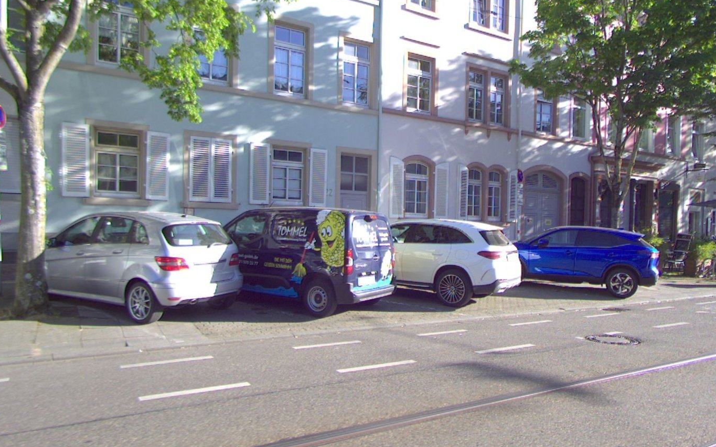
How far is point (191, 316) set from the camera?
8360 mm

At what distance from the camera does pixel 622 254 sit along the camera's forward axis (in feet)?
40.1

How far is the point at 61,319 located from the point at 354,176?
9.99 meters

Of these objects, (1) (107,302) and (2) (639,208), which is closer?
(1) (107,302)

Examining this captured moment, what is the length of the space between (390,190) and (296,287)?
791 cm

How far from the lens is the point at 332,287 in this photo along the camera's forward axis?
861 centimetres

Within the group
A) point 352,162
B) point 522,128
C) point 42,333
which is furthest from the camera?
point 522,128

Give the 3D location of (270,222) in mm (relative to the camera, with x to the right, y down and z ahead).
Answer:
(-1555, -16, 9312)

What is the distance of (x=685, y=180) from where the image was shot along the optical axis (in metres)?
24.9

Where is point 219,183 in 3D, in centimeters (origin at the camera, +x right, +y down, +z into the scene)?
(-360, -100, 1363)

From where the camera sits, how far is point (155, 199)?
12.9 m

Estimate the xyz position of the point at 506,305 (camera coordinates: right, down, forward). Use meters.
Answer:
(2.99, 1.59, 10.22)

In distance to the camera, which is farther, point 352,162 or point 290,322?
point 352,162

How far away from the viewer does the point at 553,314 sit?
31.3 ft

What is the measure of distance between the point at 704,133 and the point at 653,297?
1834cm

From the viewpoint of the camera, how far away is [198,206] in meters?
13.4

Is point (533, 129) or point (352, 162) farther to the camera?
point (533, 129)

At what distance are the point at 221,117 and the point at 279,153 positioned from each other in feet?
6.02

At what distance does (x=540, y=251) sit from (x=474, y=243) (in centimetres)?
375

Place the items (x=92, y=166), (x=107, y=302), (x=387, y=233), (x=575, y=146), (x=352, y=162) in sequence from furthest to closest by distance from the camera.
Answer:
1. (x=575, y=146)
2. (x=352, y=162)
3. (x=92, y=166)
4. (x=387, y=233)
5. (x=107, y=302)

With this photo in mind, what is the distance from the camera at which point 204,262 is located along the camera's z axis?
824cm

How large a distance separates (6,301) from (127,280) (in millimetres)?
2740

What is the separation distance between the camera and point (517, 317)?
29.7 feet
